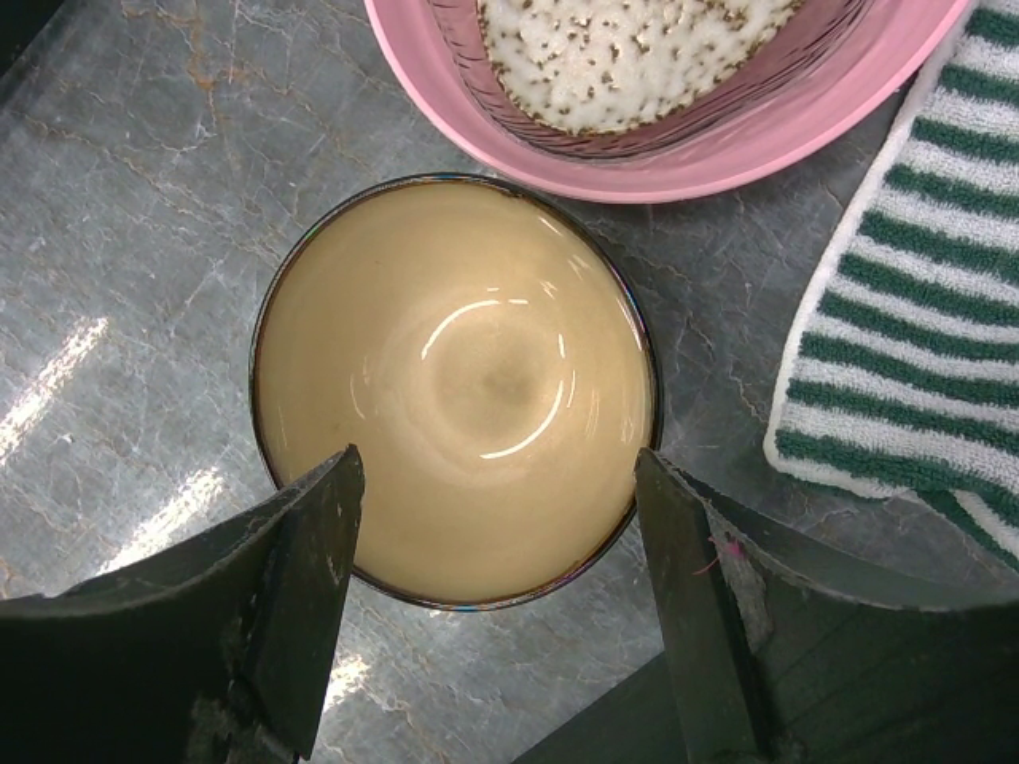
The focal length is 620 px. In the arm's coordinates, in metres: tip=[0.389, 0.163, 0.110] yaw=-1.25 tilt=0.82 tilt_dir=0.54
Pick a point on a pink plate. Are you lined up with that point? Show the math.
Pink plate: pixel (897, 32)
Spot straight below the gripper: (552, 423)
Error right in the picture ≈ 0.106 m
Error up in the picture ≈ 0.121 m
Picture right, in the arm's axes = (cos(yaw), sin(yaw)) = (cos(-1.25), sin(-1.25)) = (0.315, -0.949)
Picture up, in the arm's axes = (-sin(yaw), cos(yaw)) = (0.949, 0.315)
Move = error right * picture right + error up * picture up = 0.106 * (0.315, -0.949) + 0.121 * (0.949, 0.315) = (0.148, -0.062) m
Goal = tip + move = (0.389, 0.163) + (0.148, -0.062) = (0.537, 0.101) m
Distance to move = sqrt(0.148^2 + (-0.062)^2) = 0.160 m
Lined up (within 0.02 m)? 0.160 >= 0.02, so no
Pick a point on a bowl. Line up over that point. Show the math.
Bowl: pixel (451, 330)
Spot straight below the gripper: (552, 423)
Error right in the picture ≈ -0.038 m
Error up in the picture ≈ 0.034 m
Picture right, in the arm's axes = (cos(yaw), sin(yaw)) = (cos(-1.25), sin(-1.25)) = (0.315, -0.949)
Picture up, in the arm's axes = (-sin(yaw), cos(yaw)) = (0.949, 0.315)
Move = error right * picture right + error up * picture up = -0.038 * (0.315, -0.949) + 0.034 * (0.949, 0.315) = (0.020, 0.047) m
Goal = tip + move = (0.389, 0.163) + (0.020, 0.047) = (0.409, 0.210) m
Distance to move = sqrt(0.020^2 + 0.047^2) = 0.051 m
Lined up before the move (within 0.02 m)? 0.051 >= 0.02, so no
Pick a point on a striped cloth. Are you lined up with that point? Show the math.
Striped cloth: pixel (897, 405)
Spot straight below the gripper: (552, 423)
Error right in the picture ≈ 0.107 m
Error up in the picture ≈ 0.010 m
Picture right, in the arm's axes = (cos(yaw), sin(yaw)) = (cos(-1.25), sin(-1.25)) = (0.315, -0.949)
Picture up, in the arm's axes = (-sin(yaw), cos(yaw)) = (0.949, 0.315)
Move = error right * picture right + error up * picture up = 0.107 * (0.315, -0.949) + 0.010 * (0.949, 0.315) = (0.043, -0.098) m
Goal = tip + move = (0.389, 0.163) + (0.043, -0.098) = (0.432, 0.065) m
Distance to move = sqrt(0.043^2 + (-0.098)^2) = 0.107 m
Lined up (within 0.02 m)? 0.107 >= 0.02, so no
